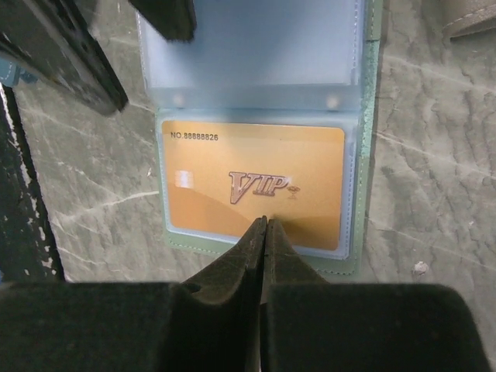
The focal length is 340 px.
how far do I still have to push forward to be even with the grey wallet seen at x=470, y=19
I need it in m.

0.02 metres

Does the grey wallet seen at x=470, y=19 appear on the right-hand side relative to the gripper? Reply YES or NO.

YES

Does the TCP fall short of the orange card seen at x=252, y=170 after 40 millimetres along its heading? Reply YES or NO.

NO

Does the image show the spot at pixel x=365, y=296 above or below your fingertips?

below

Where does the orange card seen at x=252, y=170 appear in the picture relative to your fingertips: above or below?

above

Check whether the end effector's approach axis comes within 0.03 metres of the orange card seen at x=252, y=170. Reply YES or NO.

YES

